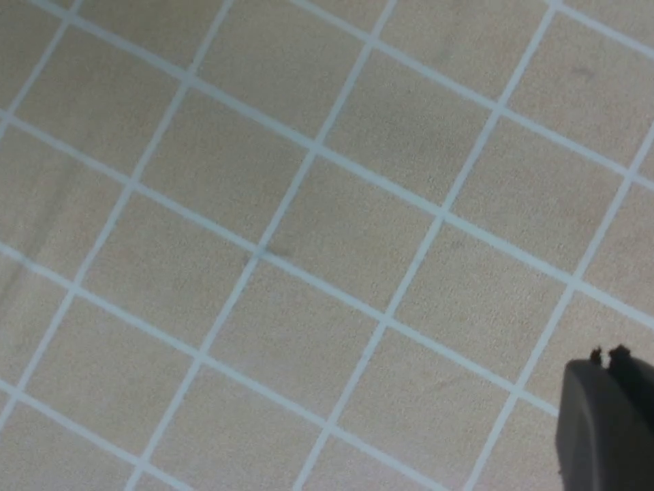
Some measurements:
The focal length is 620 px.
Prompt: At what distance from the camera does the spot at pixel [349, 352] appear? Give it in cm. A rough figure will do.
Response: 21cm

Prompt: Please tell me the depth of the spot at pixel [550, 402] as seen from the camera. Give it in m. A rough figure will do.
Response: 0.20m

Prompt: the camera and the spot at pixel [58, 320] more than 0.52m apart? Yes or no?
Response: no

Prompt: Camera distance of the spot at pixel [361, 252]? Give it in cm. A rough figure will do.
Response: 21cm

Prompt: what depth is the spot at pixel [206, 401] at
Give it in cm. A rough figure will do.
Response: 21cm

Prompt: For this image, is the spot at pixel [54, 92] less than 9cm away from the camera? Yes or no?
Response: no

